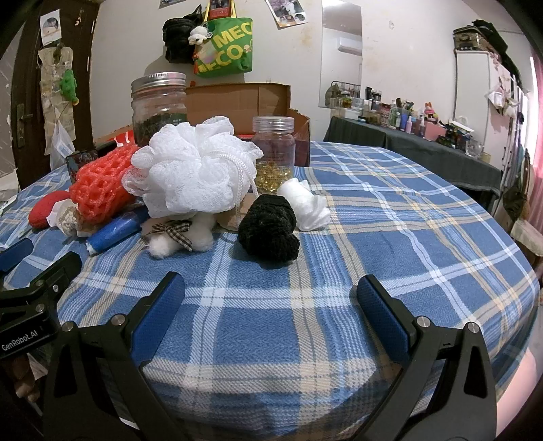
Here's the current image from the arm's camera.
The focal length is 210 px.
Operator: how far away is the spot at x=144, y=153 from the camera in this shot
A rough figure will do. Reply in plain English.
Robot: Its depth is about 5 inches.
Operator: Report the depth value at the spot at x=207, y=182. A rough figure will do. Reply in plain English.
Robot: Approximately 5 inches.
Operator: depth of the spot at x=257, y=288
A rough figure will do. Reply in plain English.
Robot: 4 inches, roughly.
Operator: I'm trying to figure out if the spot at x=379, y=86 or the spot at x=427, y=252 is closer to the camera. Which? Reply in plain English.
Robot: Looks like the spot at x=427, y=252.
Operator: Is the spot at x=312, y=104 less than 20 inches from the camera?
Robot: no
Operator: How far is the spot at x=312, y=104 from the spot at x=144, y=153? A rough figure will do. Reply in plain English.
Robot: It's about 53 inches.
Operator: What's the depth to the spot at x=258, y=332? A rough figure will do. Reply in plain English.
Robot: 3 inches.
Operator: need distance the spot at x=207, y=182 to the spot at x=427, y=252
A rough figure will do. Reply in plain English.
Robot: Around 7 inches.
